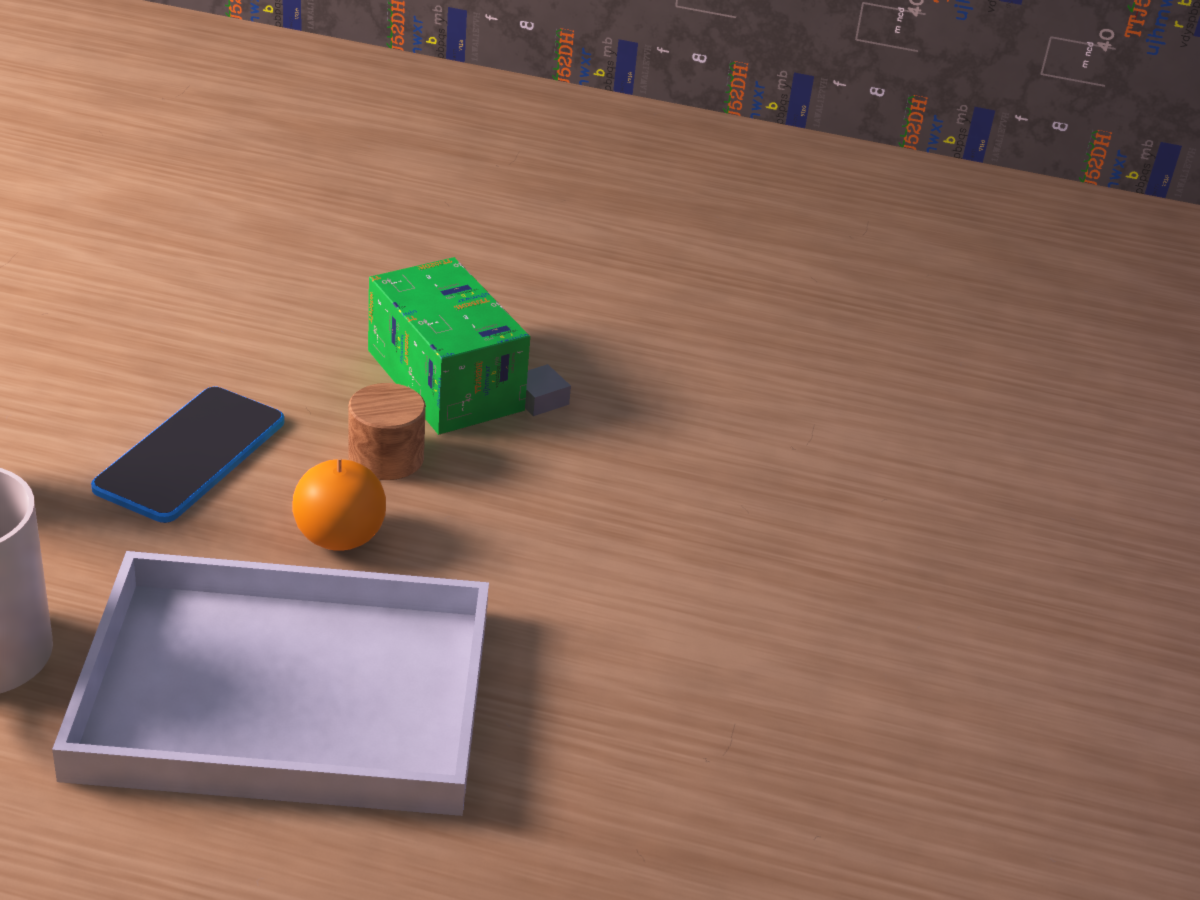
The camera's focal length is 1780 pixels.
In this picture, how far from the camera is the block at pixel (545,390)?
(a) 179.4 in (b) 96.7 in (c) 333.0 in (d) 52.1 in
Answer: (d) 52.1 in
What's the distance to the tray at pixel (279,685) from the camera position?
(a) 60.6 in (b) 29.8 in (c) 42.5 in (d) 86.5 in
Answer: (c) 42.5 in
If I'm looking through this camera, how far away is the box at pixel (448,343)?
(a) 12.1 in (b) 50.0 in (c) 24.6 in
Answer: (b) 50.0 in
Check whether the point at (167,714) lies at a greater depth than the phone at pixel (188,454).
(a) Yes (b) No
Answer: (b) No
How far does the camera sit from the point at (1096,175)?
(a) 298.5 in (b) 141.1 in (c) 66.7 in (d) 631.5 in
Answer: (c) 66.7 in
Camera distance of the point at (1113,753)?
(a) 43.3 in (b) 23.8 in (c) 78.9 in (d) 13.0 in
Answer: (a) 43.3 in
